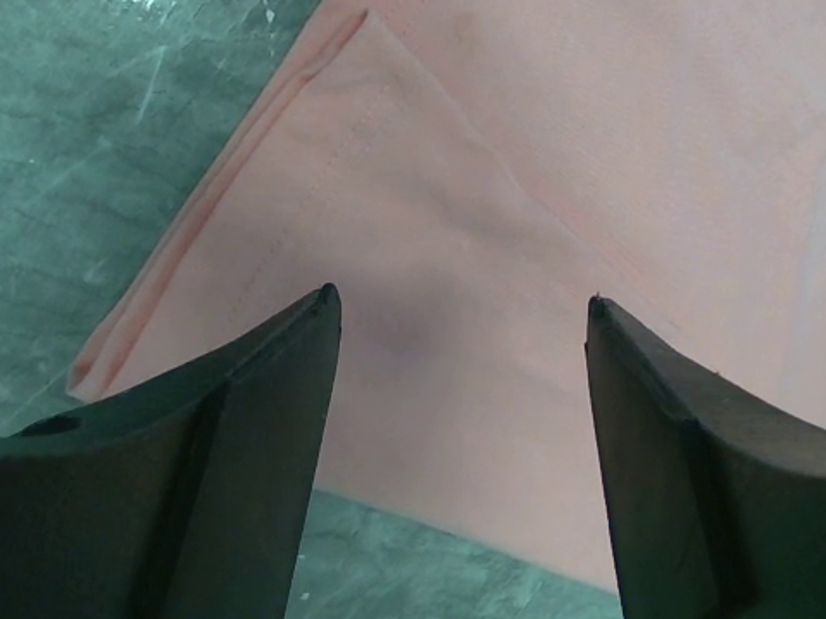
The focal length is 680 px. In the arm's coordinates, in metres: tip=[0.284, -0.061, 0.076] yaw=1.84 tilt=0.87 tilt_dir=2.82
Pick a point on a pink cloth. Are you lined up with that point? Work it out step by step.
Pink cloth: pixel (673, 68)
Spot straight below the gripper: (352, 251)
Offset right in the picture ≈ 0.128 m
Offset up in the picture ≈ 0.057 m
Picture right, in the arm's axes = (cos(yaw), sin(yaw)) = (cos(1.84), sin(1.84)) = (-0.266, 0.964)
Picture up, in the arm's axes = (-sin(yaw), cos(yaw)) = (-0.964, -0.266)
Move = offset right · picture right + offset up · picture up = 0.128 · (-0.266, 0.964) + 0.057 · (-0.964, -0.266) = (-0.089, 0.108) m
New position = tip + move = (0.284, -0.061) + (-0.089, 0.108) = (0.195, 0.047) m
Distance to move = √((-0.089)² + 0.108²) = 0.140 m
Lined up (within 0.02 m)? 0.140 ≥ 0.02, so no
